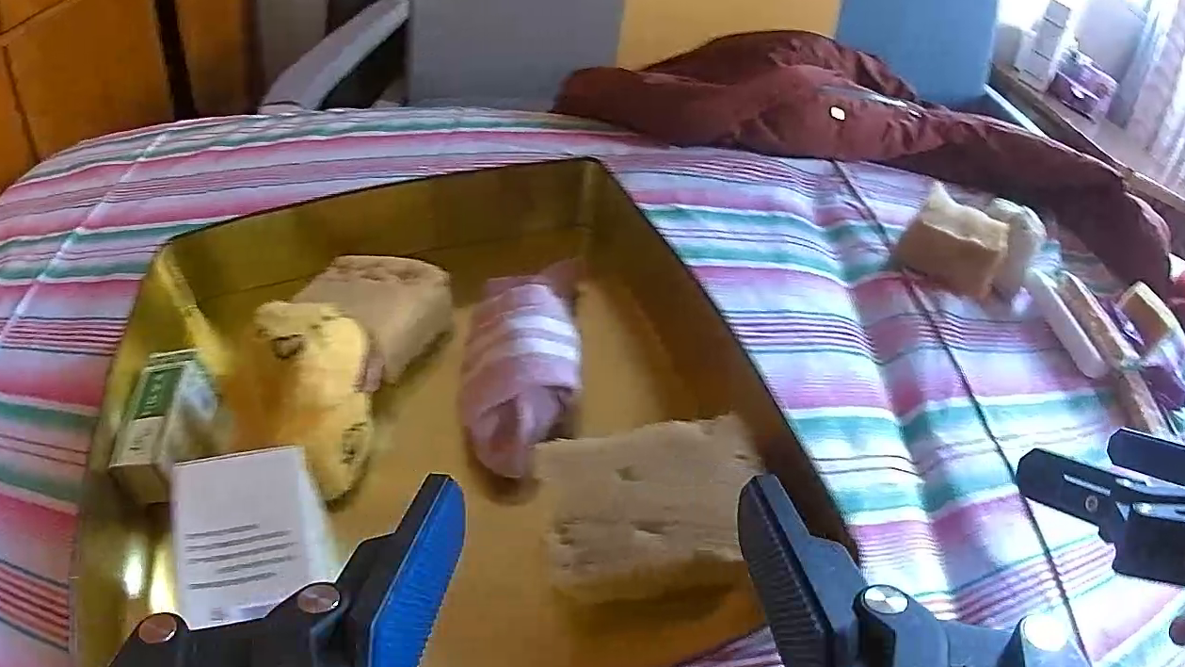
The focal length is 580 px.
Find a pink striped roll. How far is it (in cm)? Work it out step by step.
Location: (523, 375)
Opposite edges: (462, 365), (582, 376)
Size in the image = √((582 - 462)² + (376 - 365)²) = 121 px
True size ≈ 5.2 cm
Distance = focal length × true size / size in the image = 580 × 5.2 / 121 = 24.9 cm
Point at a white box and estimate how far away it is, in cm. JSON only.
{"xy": [246, 530], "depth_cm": 15.2}
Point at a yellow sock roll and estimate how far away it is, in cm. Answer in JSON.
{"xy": [316, 387], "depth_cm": 19.7}
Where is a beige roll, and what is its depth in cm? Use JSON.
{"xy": [388, 298], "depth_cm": 26.2}
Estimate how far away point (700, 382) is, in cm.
26.9
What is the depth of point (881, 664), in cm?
6.3
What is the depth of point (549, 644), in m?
0.193
